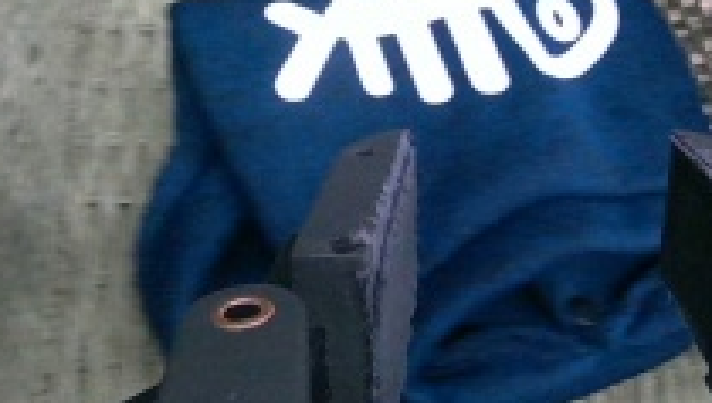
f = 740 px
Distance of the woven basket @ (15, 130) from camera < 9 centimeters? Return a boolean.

False

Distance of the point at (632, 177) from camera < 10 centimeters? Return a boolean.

False

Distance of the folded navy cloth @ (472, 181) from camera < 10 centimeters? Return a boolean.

False

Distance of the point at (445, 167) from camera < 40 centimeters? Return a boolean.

True

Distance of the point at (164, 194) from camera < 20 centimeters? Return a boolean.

False

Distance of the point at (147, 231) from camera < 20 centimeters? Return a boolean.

False

